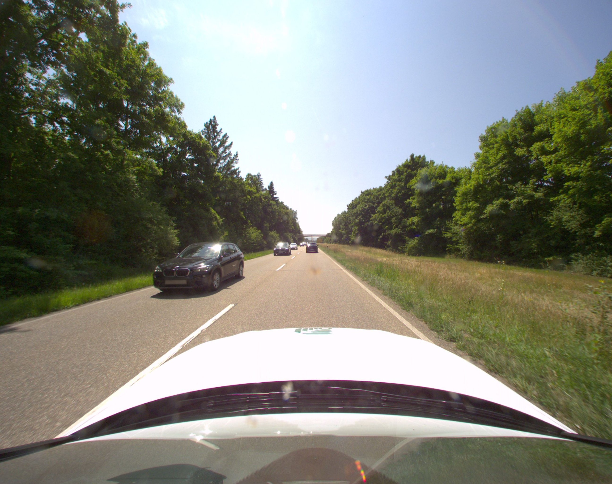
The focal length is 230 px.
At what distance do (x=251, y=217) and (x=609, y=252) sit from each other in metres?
43.9

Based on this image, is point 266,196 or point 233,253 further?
point 266,196

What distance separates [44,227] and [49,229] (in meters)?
0.91

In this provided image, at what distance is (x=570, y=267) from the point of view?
14891 mm

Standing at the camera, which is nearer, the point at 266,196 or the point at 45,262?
the point at 45,262

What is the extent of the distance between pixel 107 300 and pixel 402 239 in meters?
39.1

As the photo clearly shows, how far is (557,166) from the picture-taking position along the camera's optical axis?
15.4m

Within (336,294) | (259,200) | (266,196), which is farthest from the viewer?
(266,196)

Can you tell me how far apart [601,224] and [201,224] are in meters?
26.7

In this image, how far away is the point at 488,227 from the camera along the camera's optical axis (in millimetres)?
20390

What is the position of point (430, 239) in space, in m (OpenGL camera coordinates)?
(17.32, 0.09, -33.08)

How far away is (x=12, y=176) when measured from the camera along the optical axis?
8311 millimetres

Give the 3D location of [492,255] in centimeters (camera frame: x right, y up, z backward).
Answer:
(1719, -134, -2158)

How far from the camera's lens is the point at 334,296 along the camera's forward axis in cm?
664

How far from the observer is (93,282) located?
9552 millimetres

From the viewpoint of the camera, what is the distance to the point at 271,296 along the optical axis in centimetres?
666

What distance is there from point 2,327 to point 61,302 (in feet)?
4.06

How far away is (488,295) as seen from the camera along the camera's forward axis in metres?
5.54

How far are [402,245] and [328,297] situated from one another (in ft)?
113

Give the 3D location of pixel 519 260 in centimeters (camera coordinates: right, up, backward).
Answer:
(1738, -160, -1907)

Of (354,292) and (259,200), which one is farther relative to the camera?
(259,200)

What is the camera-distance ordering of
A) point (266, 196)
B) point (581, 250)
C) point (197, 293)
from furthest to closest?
1. point (266, 196)
2. point (581, 250)
3. point (197, 293)

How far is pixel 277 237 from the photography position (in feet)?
229
